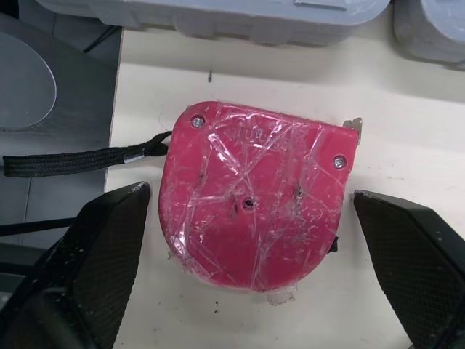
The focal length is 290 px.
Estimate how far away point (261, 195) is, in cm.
8.6
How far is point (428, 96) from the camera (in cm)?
10.8
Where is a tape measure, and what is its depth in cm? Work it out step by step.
Position in the image: (254, 197)
Endpoints: (161, 180), (338, 220)
Apparent size = √((338 - 161)² + (220 - 180)²) = 181 px
True size ≈ 5.6 cm
Distance from the camera = focal length · true size / apparent size = 290 · 5.6 / 181 = 9.0 cm
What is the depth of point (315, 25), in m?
0.085
